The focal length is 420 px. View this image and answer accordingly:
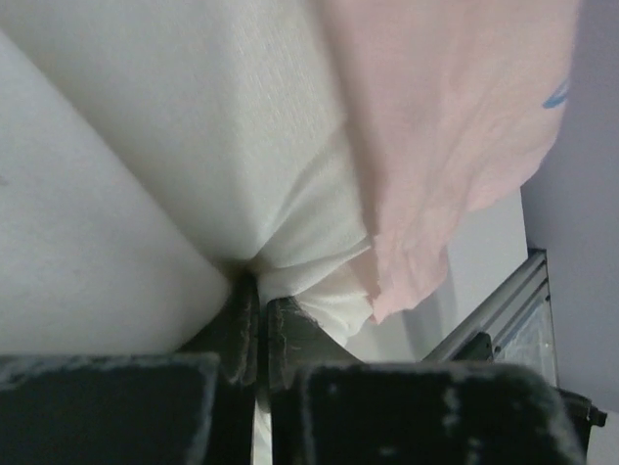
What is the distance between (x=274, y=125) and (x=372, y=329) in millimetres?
296

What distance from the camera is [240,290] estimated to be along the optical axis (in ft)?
0.404

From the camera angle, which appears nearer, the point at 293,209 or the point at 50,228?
the point at 50,228

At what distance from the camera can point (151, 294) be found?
0.110 metres

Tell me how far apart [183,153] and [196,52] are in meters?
0.025

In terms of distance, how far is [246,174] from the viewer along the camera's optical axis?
0.118m

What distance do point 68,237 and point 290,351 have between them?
5.9 centimetres

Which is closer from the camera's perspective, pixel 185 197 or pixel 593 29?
pixel 185 197

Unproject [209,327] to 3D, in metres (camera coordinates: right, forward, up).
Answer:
(-0.023, 0.094, -0.022)

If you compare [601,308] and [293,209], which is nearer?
[293,209]

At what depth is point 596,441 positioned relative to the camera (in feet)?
1.111

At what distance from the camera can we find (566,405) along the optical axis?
14.16 inches

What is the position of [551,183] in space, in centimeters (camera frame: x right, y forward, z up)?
(33.2, 61.1, 6.8)

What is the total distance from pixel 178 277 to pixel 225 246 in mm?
17

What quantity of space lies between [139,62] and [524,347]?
0.656m

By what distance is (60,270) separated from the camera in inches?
3.69

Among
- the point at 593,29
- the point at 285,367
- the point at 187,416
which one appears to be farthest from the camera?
the point at 593,29

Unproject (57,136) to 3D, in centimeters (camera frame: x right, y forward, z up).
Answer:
(-5.7, 9.0, 2.2)

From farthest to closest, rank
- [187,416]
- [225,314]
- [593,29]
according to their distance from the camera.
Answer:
[593,29] > [225,314] > [187,416]

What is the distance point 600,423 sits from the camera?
1.124ft

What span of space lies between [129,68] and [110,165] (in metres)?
0.024

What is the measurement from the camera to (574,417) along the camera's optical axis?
35.2cm

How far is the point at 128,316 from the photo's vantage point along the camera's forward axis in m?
0.106
